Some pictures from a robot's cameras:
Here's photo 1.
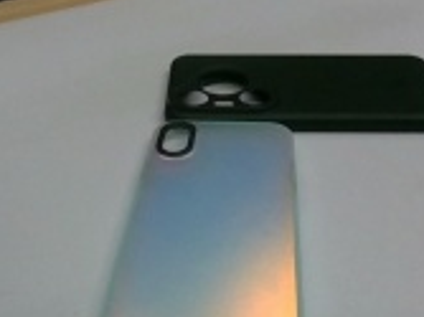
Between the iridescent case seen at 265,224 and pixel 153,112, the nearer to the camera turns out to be the iridescent case seen at 265,224.
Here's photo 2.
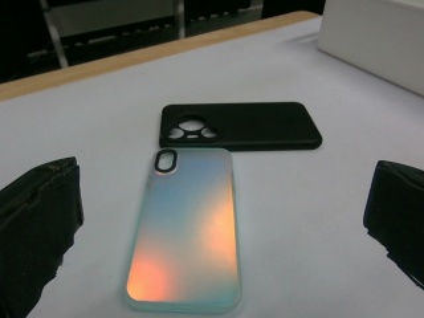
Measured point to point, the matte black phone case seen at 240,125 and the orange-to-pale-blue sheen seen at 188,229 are 13.6 cm apart.
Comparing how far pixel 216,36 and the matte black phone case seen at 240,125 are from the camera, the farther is pixel 216,36.
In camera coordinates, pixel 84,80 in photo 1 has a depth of 35.8 cm.
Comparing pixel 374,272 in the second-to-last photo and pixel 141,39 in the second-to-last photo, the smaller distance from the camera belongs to pixel 374,272 in the second-to-last photo.
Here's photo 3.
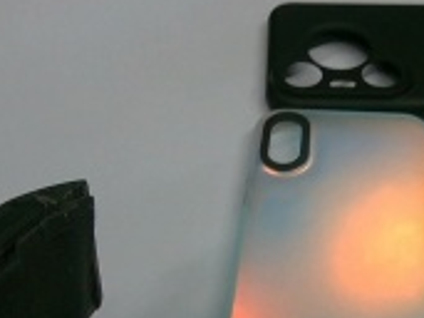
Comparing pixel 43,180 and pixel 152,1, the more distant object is pixel 152,1.
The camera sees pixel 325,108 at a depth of 23.0 cm.
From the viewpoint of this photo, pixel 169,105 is 25.1 cm away.
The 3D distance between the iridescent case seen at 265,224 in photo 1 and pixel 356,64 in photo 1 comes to 15.8 cm.
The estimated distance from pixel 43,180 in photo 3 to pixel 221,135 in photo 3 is 7.3 cm.
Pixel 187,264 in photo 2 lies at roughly 19.1 cm from the camera.
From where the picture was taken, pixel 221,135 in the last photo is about 23.6 cm away.
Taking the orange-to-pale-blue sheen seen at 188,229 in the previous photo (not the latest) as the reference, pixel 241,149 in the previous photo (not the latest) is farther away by 7.6 cm.
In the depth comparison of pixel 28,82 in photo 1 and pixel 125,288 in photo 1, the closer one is pixel 125,288 in photo 1.
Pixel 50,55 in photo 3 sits 28.2 cm from the camera.
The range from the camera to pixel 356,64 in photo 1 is 35.2 cm.
